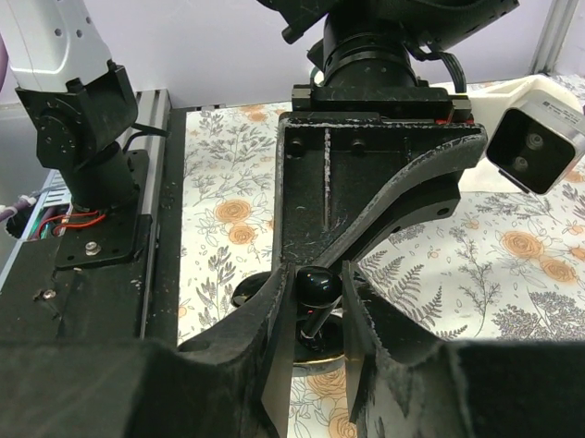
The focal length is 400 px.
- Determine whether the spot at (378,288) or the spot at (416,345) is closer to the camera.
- The spot at (416,345)
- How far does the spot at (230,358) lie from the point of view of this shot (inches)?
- ~2.5 inches
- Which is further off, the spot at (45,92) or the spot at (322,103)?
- The spot at (45,92)
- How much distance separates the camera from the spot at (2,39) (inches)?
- ~12.8 inches
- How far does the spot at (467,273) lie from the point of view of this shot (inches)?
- ~14.2 inches
